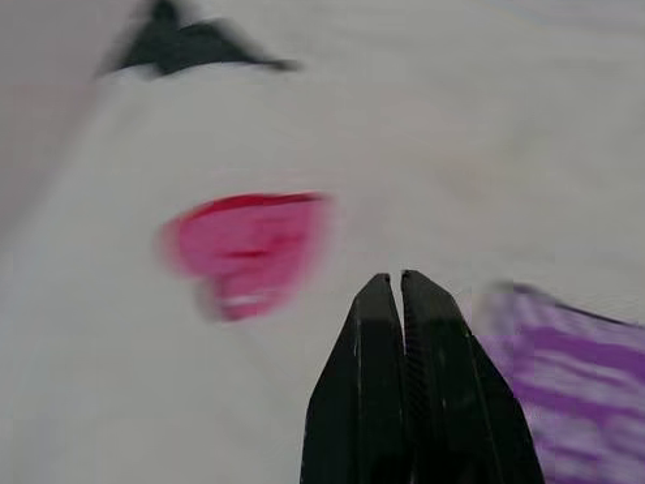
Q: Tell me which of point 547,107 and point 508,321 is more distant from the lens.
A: point 547,107
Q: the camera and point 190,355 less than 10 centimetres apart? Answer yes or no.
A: no
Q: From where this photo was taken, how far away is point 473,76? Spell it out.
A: twenty-eight centimetres
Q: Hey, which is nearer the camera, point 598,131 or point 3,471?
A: point 3,471
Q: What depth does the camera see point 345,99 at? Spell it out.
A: twenty-eight centimetres
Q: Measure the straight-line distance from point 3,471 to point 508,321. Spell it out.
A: eighteen centimetres
